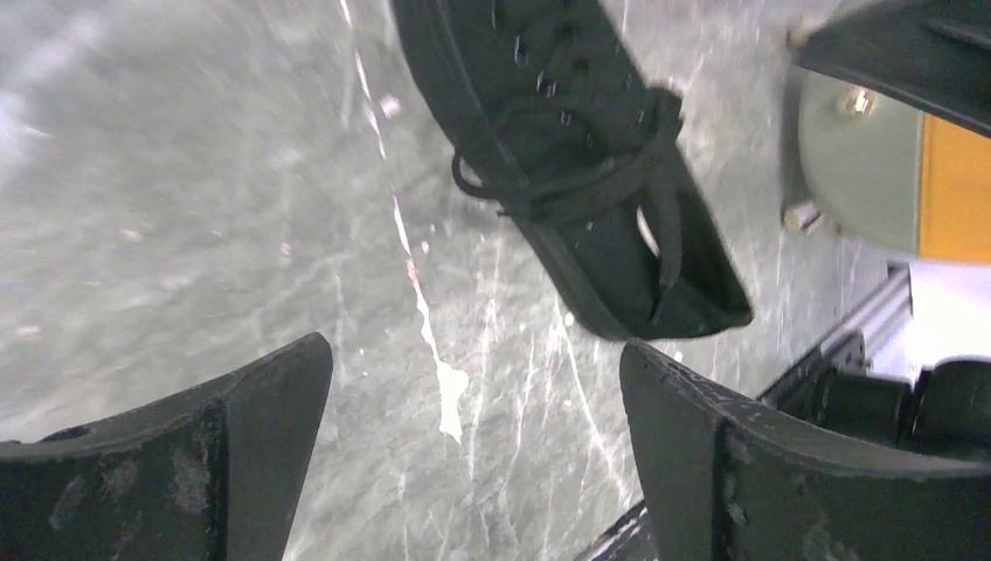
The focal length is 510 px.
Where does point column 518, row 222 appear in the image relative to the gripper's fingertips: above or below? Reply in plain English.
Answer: In the image, point column 518, row 222 is above the gripper's fingertips.
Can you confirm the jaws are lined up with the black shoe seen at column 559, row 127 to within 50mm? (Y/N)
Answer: Y
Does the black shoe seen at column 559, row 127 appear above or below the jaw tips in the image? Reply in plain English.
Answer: The black shoe seen at column 559, row 127 appears above the jaw tips in the image.
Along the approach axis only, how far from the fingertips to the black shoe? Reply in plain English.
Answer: In the pointing direction, the distance still to close between the jaws and the black shoe is 108mm.
